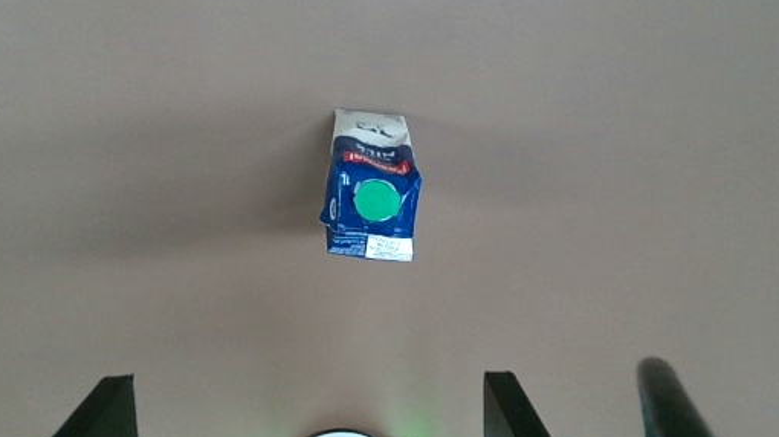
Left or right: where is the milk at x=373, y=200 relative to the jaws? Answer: Right.
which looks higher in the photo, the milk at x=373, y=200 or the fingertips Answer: The milk at x=373, y=200.
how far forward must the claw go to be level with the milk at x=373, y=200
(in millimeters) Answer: 292 mm.
